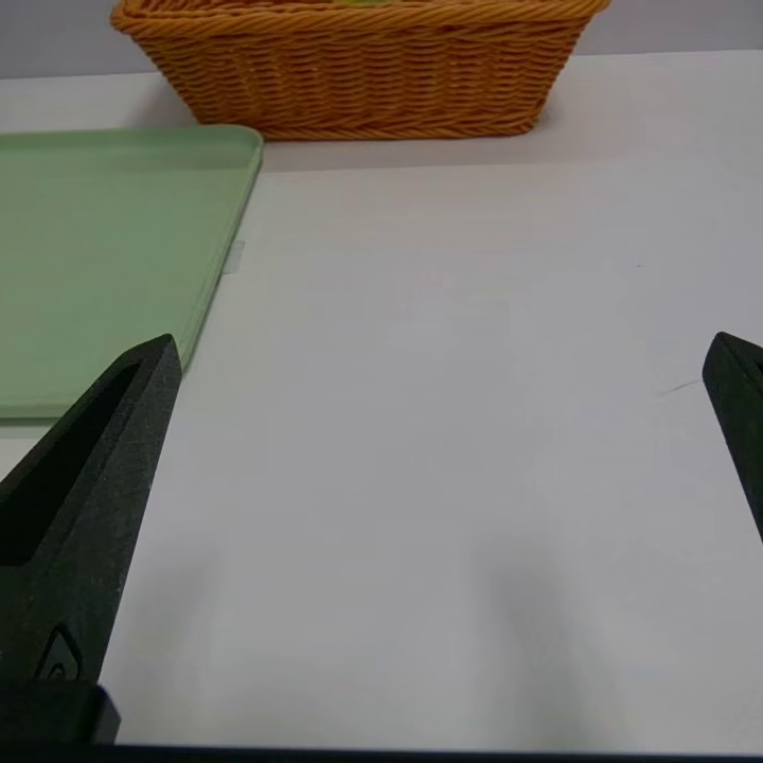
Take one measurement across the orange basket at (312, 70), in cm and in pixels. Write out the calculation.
Real size ~ 24.2 cm
Edges: (160, 69), (560, 69)
Size in the image = 560 - 160 = 400 px
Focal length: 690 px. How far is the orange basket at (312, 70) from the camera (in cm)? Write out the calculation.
Distance from the camera = focal length * real size / size in the image = 690 * 24.2 / 400 = 41.7 cm
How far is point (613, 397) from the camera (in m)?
0.264
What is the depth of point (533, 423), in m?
0.257
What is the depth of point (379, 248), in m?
0.354
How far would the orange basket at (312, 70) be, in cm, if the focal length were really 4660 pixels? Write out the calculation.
Distance from the camera = focal length * real size / size in the image = 4660 * 24.2 / 400 = 281.9 cm
